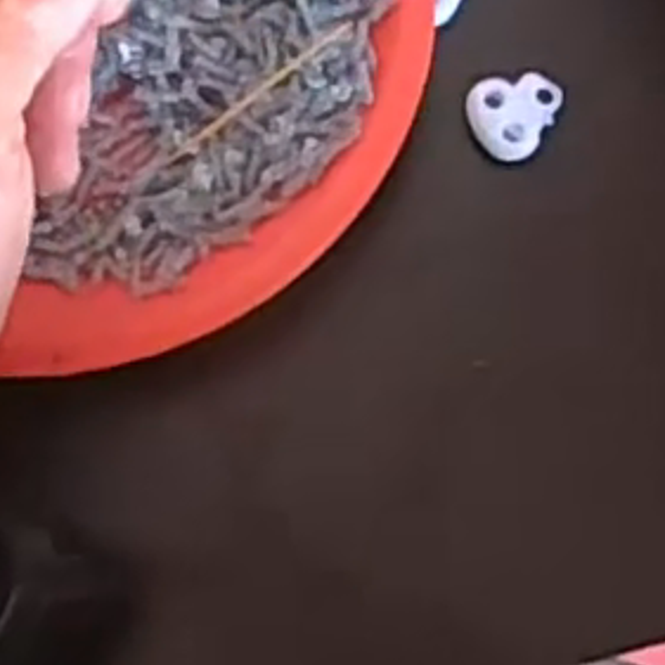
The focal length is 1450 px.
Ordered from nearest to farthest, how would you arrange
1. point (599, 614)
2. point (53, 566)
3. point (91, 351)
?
1. point (53, 566)
2. point (91, 351)
3. point (599, 614)

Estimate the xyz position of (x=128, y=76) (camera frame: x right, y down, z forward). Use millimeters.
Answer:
(-53, -66, 371)

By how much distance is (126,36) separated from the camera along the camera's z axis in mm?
373

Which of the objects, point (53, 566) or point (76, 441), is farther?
point (76, 441)

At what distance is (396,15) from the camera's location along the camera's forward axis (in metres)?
0.36

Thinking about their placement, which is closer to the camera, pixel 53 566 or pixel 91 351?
pixel 53 566

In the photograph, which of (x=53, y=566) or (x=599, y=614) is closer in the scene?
(x=53, y=566)

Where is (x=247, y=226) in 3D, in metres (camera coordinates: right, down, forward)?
(-0.021, -0.026, 0.354)

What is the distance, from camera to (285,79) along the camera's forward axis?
36.3 centimetres

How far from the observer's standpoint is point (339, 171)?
353 millimetres

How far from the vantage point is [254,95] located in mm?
365

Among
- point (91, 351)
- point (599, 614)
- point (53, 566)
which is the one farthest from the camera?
point (599, 614)

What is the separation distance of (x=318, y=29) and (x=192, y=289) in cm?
7.4

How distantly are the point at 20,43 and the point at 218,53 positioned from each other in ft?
0.39

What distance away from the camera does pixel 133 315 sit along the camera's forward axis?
1.141 feet

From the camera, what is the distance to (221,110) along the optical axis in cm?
36.8

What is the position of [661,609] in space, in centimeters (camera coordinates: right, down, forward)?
(8.6, 7.2, 38.9)

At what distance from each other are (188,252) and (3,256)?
0.302 ft

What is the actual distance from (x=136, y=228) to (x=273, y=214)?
0.115ft

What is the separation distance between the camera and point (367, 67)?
35.8 centimetres

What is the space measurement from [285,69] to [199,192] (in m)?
0.04

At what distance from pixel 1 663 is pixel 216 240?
0.11 meters

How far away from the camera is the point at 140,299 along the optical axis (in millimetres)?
349
